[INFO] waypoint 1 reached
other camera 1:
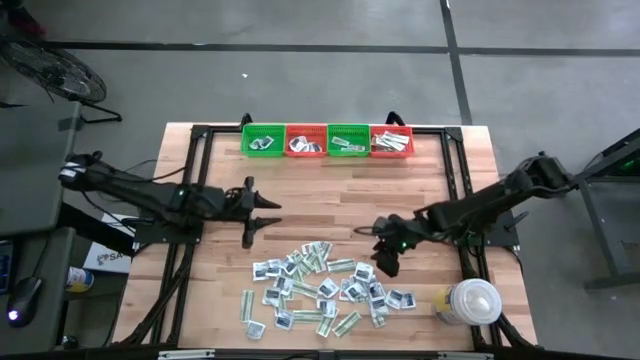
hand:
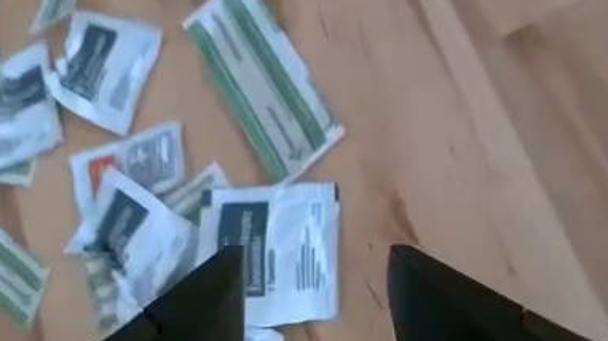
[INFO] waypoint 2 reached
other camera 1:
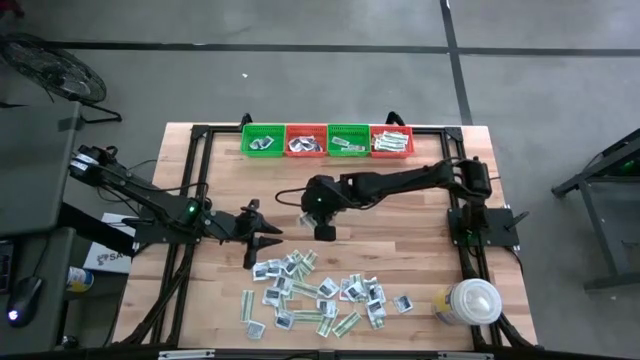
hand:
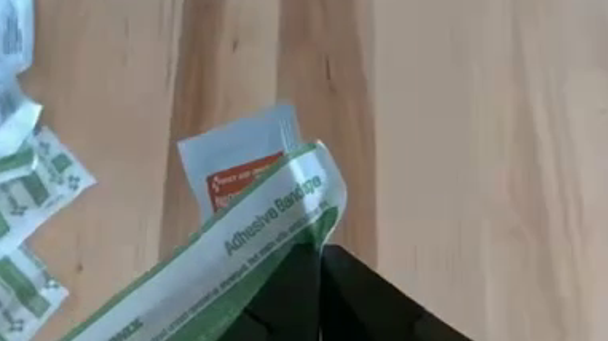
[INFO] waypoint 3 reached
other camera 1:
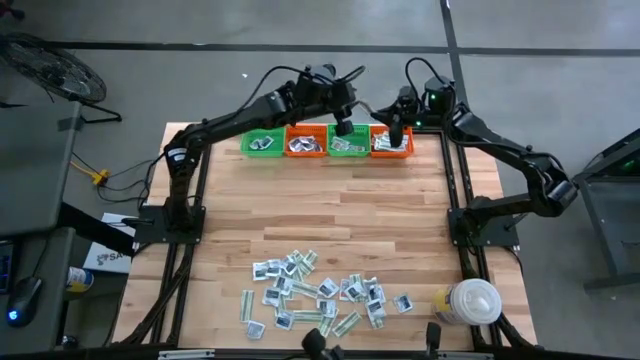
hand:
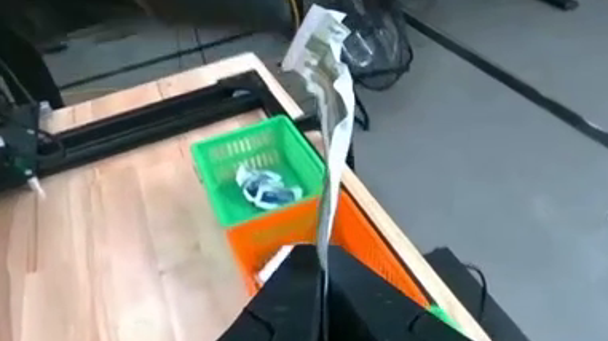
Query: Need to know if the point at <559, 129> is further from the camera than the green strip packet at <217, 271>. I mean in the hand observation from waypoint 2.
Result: Yep
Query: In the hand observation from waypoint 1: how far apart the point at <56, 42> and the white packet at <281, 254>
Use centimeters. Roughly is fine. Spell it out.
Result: Sixteen centimetres
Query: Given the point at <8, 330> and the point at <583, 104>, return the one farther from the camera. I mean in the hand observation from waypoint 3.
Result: The point at <583, 104>
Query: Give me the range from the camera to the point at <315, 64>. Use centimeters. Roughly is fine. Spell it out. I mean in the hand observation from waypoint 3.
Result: Eleven centimetres
